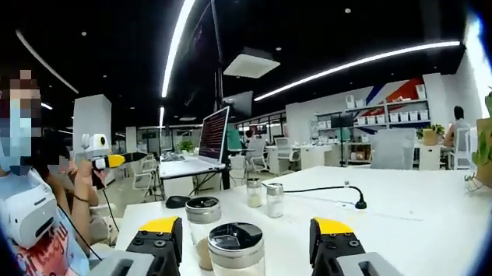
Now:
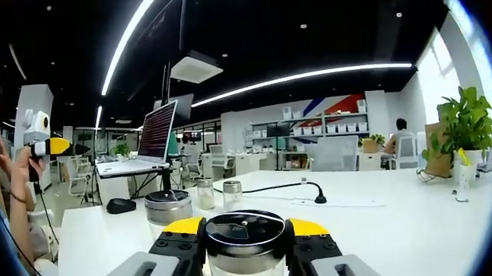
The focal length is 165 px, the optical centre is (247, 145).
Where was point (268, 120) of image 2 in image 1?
[333, 109]
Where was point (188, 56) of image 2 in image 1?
[242, 53]
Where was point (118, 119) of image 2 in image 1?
[182, 117]
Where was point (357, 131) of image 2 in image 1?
[419, 120]
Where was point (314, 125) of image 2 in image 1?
[377, 114]
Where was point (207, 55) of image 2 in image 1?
[261, 50]
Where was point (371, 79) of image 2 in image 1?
[427, 61]
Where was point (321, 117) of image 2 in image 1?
[384, 104]
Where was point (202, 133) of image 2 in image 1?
[268, 125]
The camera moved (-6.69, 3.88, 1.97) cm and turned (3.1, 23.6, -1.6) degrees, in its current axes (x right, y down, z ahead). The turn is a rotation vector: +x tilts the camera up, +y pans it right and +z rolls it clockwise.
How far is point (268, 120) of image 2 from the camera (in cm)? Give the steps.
Same point in image 1: (333, 109)
Lens distortion: too large to triangulate
Estimated depth ~ 545.4 cm
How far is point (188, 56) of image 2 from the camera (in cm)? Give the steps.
Same point in image 1: (242, 53)
Lens distortion: too large to triangulate
Estimated depth ~ 240.4 cm
